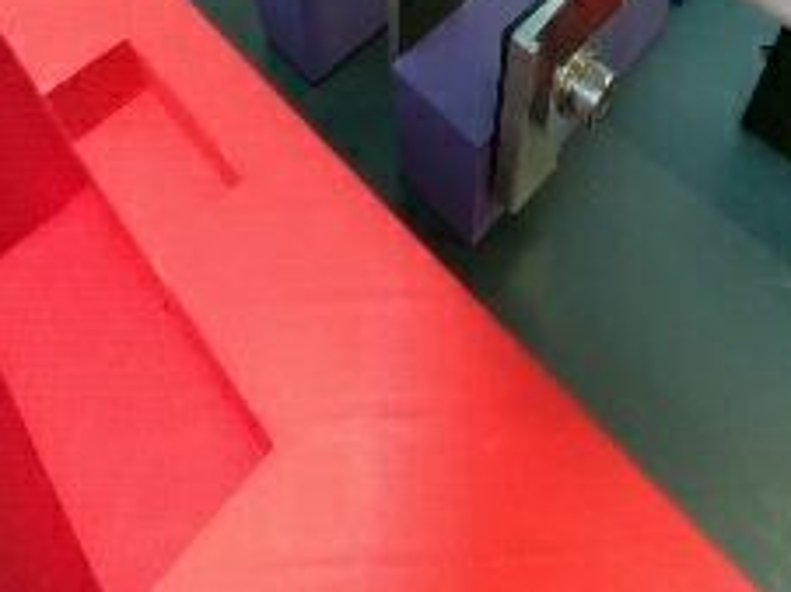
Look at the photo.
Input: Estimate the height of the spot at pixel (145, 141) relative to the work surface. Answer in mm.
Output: 44 mm
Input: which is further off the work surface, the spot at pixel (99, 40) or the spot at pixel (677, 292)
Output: the spot at pixel (99, 40)
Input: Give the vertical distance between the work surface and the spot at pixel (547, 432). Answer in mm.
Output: 53 mm
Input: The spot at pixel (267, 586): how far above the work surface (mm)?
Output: 53 mm
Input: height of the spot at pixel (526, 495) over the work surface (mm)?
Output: 53 mm
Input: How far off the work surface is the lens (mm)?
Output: 121 mm
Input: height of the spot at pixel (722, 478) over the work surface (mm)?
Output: 0 mm
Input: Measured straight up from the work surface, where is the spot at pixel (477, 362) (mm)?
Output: 53 mm
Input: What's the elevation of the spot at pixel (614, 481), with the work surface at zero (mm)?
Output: 53 mm
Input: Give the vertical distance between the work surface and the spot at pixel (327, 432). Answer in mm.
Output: 53 mm
